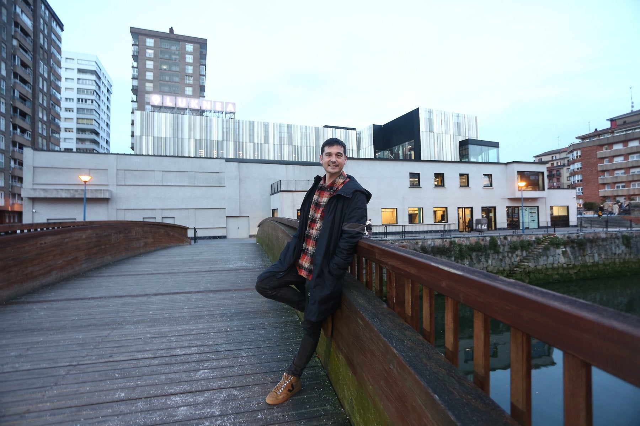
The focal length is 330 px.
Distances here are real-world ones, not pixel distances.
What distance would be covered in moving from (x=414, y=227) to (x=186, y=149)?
3018cm

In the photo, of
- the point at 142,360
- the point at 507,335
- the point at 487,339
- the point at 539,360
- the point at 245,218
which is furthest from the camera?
the point at 245,218

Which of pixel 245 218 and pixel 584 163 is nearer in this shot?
pixel 245 218

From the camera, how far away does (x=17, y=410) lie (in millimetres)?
2225

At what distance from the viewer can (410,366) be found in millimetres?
1468

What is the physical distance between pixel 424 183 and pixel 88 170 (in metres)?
27.9

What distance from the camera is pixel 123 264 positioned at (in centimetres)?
822

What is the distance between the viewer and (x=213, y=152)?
42.8m

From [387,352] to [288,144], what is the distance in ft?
153

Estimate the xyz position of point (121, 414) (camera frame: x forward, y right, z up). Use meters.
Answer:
(2.21, -1.35, -1.37)

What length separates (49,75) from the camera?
52.0 meters

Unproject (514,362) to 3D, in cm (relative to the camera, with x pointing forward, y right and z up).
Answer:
(111, 66, -51)

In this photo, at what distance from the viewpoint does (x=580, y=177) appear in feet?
214

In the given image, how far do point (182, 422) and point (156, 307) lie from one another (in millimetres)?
2675

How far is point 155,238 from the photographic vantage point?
12531 millimetres

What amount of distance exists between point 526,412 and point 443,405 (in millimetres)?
264

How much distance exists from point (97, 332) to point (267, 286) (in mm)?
2353

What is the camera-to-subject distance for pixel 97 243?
773 cm

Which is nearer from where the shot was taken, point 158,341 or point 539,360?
point 158,341

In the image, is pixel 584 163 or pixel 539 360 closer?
pixel 539 360

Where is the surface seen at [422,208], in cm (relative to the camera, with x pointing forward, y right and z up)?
(2831, 891, 40)

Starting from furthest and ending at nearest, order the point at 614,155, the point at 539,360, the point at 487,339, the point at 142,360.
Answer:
the point at 614,155 → the point at 539,360 → the point at 142,360 → the point at 487,339

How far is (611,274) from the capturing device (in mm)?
21297
